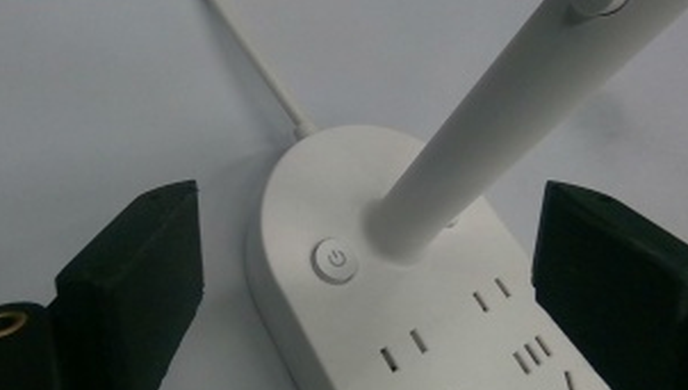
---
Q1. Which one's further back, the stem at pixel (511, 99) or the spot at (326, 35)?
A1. spot at (326, 35)

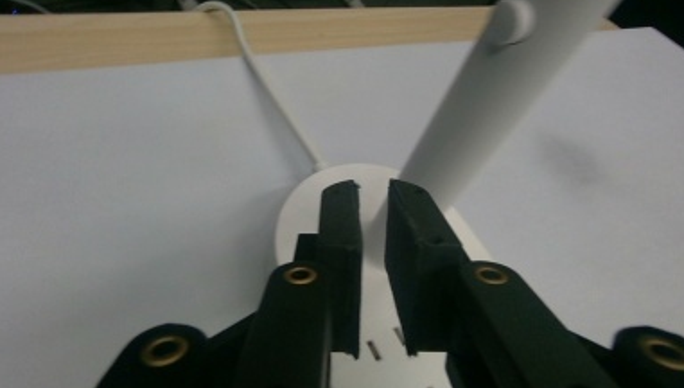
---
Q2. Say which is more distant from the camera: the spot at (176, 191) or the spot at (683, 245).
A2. spot at (683, 245)

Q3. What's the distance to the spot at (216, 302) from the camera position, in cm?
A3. 17.3

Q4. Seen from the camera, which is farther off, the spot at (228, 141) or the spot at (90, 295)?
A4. spot at (228, 141)

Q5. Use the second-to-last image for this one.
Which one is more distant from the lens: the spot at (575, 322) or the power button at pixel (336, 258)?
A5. power button at pixel (336, 258)

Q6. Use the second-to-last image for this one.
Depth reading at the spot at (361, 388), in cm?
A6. 15.1

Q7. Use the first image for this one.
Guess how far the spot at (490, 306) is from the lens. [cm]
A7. 18.2

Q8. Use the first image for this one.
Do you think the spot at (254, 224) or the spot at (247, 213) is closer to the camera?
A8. spot at (254, 224)

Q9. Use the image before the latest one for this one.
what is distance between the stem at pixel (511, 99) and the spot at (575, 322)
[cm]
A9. 5.1

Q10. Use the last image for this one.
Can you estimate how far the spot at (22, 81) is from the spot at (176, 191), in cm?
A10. 11.7

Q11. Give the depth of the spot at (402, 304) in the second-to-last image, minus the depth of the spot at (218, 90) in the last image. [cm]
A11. -8.2

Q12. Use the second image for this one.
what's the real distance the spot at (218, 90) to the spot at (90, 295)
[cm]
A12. 14.5

